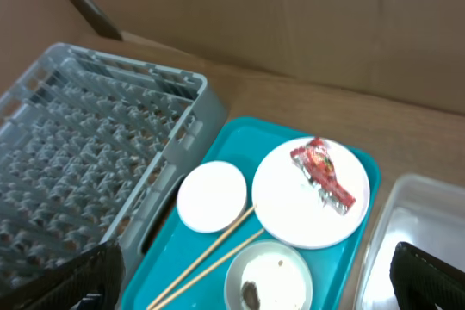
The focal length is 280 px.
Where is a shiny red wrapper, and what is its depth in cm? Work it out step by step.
Position in the image: (311, 158)
Edge pixels: (304, 145), (343, 214)
Size in the image = √((343 − 304)² + (214 − 145)²) = 79 px
Real size ≈ 12.7 cm
Depth = focal length × real size / size in the image = 280 × 12.7 / 79 = 45.0 cm
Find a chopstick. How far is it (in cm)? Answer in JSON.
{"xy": [253, 237], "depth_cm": 44.5}
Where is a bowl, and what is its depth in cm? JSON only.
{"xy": [269, 249], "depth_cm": 41.4}
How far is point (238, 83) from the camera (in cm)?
61.9
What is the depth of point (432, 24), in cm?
35.2
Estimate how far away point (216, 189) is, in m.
0.485
